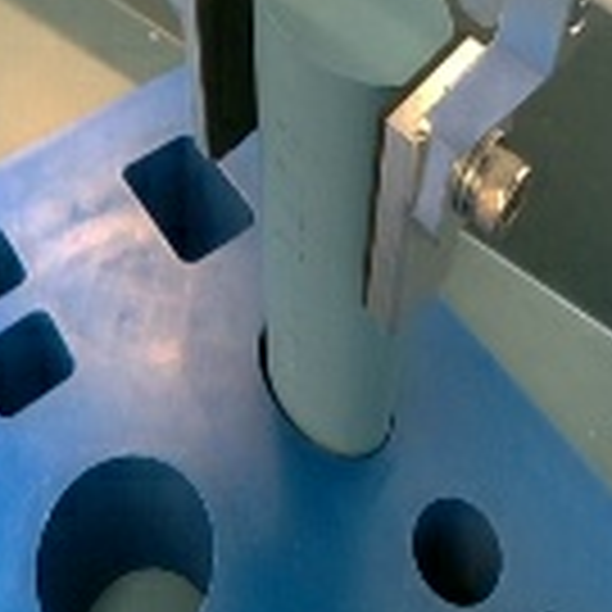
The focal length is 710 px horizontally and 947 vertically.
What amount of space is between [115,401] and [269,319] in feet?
0.165

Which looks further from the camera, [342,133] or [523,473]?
[523,473]

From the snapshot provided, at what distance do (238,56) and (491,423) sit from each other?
10.6cm

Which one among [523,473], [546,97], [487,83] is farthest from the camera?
[546,97]

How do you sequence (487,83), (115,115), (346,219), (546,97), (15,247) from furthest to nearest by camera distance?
(546,97) > (115,115) > (15,247) > (346,219) > (487,83)

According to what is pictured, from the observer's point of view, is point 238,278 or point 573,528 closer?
point 573,528

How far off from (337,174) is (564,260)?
18.9 cm

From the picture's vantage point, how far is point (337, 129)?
0.123m

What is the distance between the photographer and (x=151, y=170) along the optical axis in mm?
252

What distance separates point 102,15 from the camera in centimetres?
37.4

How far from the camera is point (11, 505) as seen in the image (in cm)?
17.5

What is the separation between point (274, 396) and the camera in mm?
198

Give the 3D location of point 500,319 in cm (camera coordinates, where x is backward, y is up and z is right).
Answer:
(-28.7, -0.4, 7.8)

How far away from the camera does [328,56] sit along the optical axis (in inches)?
4.63

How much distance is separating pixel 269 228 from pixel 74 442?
0.245ft

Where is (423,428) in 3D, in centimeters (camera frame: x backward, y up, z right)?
(-19.7, -2.6, 3.3)

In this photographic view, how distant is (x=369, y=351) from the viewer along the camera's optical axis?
0.536ft

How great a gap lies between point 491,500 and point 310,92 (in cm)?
10.5

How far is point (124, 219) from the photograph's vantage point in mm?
229

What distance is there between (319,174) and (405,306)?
0.025 metres

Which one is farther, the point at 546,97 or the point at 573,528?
the point at 546,97

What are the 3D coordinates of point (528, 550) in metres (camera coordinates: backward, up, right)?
(-0.181, -0.047, 0.057)

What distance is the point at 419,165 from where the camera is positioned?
0.369ft
